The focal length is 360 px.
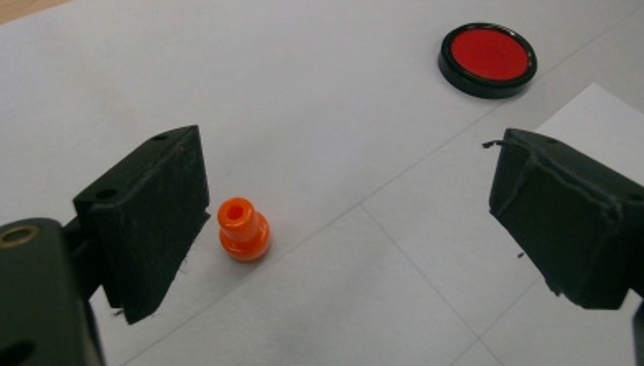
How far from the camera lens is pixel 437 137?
0.234m

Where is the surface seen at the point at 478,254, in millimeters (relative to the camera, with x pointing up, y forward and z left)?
(-39, 194, -86)

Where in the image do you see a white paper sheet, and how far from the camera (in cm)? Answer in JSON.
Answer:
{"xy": [610, 131], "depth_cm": 23.7}

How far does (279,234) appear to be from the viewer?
7.85 inches

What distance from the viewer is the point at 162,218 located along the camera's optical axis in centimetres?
7.9

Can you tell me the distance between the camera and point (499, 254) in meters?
0.194

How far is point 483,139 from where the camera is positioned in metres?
0.234

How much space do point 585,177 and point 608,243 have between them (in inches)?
0.55

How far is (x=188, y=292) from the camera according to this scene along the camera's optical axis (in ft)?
0.599

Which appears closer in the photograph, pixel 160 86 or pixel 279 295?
pixel 279 295

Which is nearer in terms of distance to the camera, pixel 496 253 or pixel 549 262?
pixel 549 262

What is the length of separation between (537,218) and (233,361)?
146 millimetres

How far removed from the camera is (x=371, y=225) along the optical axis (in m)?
0.203

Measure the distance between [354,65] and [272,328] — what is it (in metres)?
0.191

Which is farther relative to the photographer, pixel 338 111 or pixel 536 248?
pixel 338 111

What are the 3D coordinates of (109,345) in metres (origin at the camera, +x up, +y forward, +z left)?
(-0.077, 0.169, 0.100)

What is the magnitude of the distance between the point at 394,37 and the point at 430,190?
0.140 metres

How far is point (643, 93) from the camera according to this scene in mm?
255
